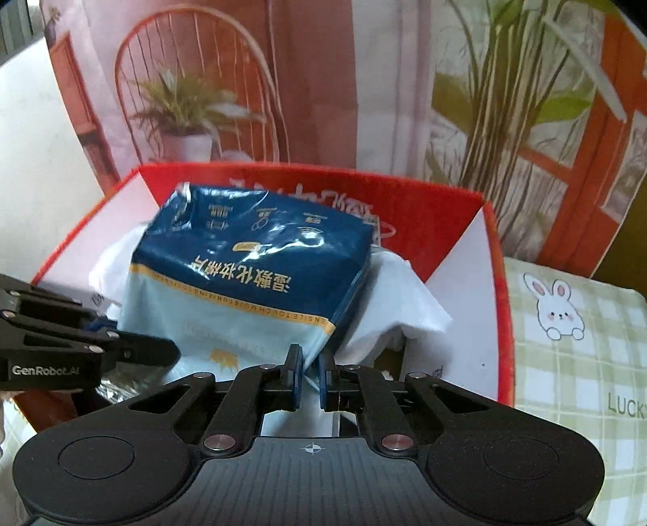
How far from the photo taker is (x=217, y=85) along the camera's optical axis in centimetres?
38.5

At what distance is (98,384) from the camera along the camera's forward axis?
0.396 feet

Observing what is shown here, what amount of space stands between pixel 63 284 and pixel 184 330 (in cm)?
14.2

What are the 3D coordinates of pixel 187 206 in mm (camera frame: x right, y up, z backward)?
(-68, 43, -158)

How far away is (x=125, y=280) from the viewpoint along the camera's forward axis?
0.18 m

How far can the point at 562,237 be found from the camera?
0.974ft

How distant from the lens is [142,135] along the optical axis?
0.54m

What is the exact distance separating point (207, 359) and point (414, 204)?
16.2 centimetres

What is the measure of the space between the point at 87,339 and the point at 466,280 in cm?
21.8

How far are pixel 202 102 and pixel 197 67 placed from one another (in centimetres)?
6.4

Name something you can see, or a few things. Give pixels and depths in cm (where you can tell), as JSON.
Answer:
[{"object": "box", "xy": [501, 291], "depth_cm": 12.8}, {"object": "green checked cloth", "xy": [574, 364]}]

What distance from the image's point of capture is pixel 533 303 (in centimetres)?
26.4

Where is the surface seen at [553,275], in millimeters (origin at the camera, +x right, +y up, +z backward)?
(312, 8, -293)

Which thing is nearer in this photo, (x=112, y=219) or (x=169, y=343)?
(x=169, y=343)

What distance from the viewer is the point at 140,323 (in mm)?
169

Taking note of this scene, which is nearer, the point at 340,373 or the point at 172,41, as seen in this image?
the point at 340,373

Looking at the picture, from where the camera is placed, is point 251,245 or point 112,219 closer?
point 251,245

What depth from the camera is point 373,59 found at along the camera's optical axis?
274 mm
